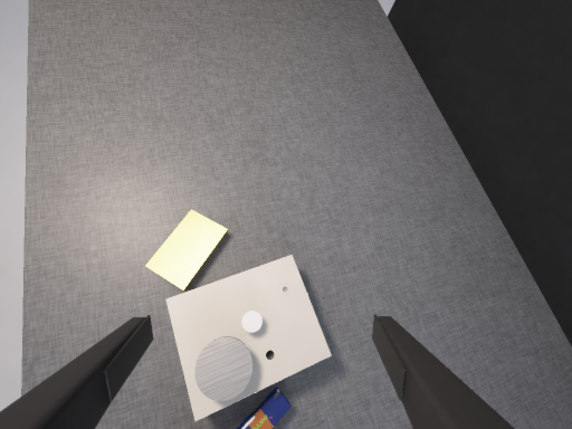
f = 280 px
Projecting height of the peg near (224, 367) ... 1.7 centimetres
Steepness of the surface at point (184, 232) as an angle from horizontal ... 13 deg
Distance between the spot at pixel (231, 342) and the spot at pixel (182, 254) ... 12.4 centimetres
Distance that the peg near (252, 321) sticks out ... 1.1 centimetres
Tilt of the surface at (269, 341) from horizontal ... 0 deg
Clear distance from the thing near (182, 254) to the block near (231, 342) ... 0.7 centimetres
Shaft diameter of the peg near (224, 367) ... 5.1 centimetres
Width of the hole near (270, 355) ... 0.8 centimetres
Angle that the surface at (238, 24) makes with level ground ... 0 deg
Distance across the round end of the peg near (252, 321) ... 2.0 centimetres
